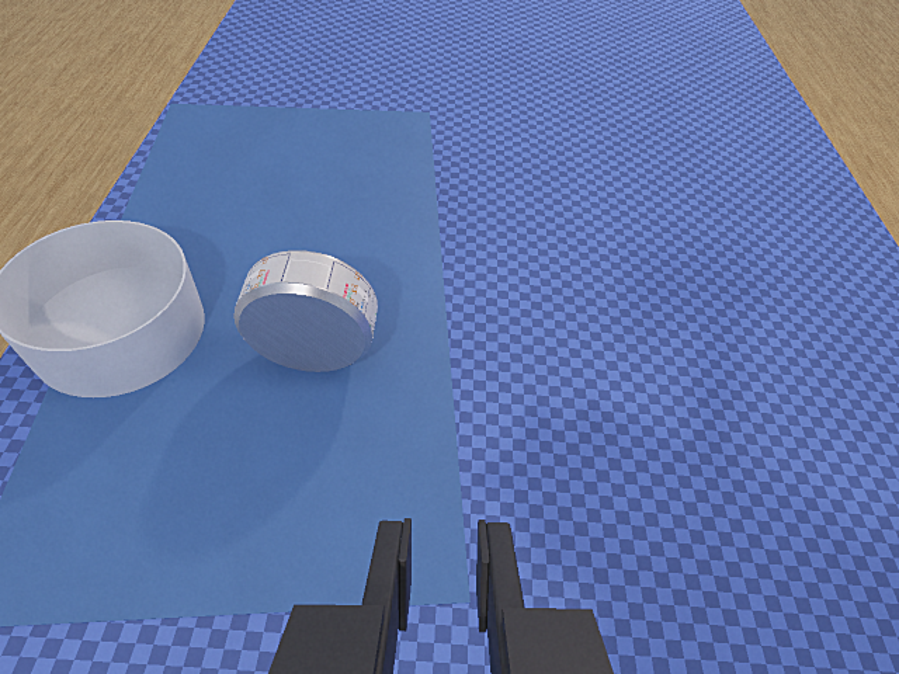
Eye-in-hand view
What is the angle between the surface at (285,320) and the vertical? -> 0°
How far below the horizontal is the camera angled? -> 51°
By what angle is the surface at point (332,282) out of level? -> 27°
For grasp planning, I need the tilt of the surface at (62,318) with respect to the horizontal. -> 0°
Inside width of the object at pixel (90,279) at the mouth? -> 11 cm
